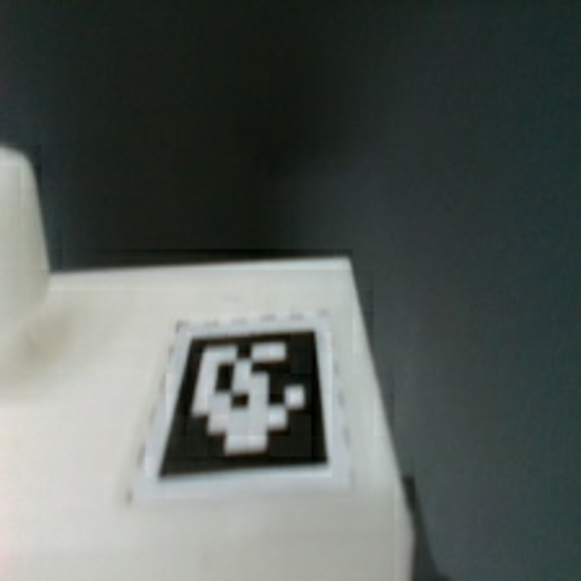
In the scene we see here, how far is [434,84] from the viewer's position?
11.6 centimetres

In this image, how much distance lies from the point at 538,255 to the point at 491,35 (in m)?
0.04

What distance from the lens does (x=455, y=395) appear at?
5.39 inches

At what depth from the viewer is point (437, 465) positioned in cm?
14.3

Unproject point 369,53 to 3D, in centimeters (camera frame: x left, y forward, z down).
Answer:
(-2.1, 11.4, -3.6)

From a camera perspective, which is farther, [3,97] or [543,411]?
[543,411]

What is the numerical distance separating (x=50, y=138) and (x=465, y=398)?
0.14 metres

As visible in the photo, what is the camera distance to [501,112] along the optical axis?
0.12m

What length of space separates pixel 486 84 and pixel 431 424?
63mm

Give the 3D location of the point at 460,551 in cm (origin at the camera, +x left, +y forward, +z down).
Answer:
(-6.1, 15.1, 5.5)

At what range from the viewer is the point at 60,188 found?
0.398ft

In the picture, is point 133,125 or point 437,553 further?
point 437,553

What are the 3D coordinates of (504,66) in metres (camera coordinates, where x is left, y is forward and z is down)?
(-0.059, 0.115, -0.035)

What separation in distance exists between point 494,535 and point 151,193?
0.14 m

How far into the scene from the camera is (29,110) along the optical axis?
0.12 meters

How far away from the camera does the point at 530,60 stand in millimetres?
115

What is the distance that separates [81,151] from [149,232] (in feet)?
0.07

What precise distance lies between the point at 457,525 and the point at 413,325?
0.161ft

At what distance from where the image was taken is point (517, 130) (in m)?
0.12

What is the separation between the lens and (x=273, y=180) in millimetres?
121

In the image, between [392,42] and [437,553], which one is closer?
[392,42]
